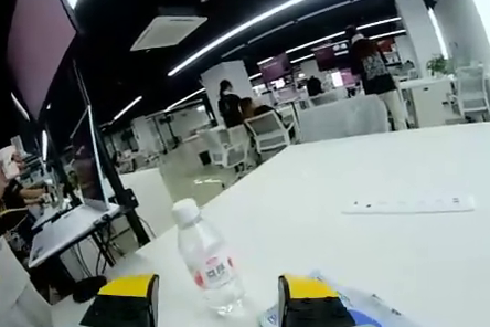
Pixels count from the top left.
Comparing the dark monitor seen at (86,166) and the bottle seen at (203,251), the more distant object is the dark monitor.
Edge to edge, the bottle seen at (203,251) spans 0.06m.
